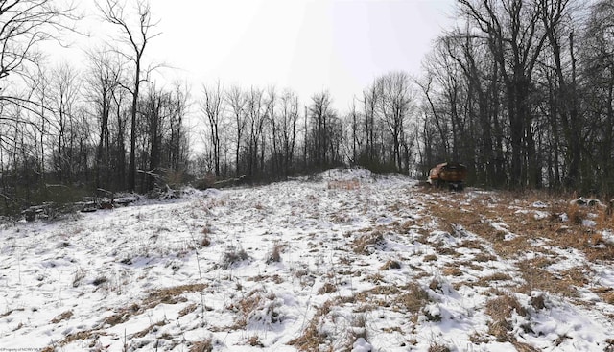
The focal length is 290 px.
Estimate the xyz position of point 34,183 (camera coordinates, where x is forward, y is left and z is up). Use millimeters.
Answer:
(12961, 11993, -337)

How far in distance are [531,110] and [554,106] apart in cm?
451

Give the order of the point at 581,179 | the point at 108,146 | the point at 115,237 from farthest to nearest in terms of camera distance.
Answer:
the point at 108,146
the point at 581,179
the point at 115,237

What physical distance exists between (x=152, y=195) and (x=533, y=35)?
22.8 metres

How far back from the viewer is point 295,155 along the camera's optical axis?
49.8 m

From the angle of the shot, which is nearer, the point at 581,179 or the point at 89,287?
the point at 89,287

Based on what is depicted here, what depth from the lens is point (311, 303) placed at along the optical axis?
4.06 m

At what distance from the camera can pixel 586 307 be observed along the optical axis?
11.3ft

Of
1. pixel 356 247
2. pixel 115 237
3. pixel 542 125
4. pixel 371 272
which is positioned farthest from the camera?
pixel 542 125

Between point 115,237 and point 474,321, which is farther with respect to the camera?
point 115,237

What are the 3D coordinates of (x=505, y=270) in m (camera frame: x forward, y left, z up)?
(4.67, -3.14, -1.50)

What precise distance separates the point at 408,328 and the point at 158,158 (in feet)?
109

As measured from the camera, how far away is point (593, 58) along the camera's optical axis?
28.5 feet

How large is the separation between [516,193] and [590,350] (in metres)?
10.4

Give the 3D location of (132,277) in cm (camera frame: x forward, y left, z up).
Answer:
(547, 323, -189)

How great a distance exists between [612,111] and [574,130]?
1814 millimetres

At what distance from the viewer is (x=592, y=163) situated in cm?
938

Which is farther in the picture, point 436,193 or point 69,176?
point 436,193

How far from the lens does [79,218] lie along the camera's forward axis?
11.9 metres

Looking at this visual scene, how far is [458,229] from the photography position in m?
6.97

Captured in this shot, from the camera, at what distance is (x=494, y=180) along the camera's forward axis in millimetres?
17062

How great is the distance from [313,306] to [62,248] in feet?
23.0

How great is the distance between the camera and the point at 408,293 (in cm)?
410
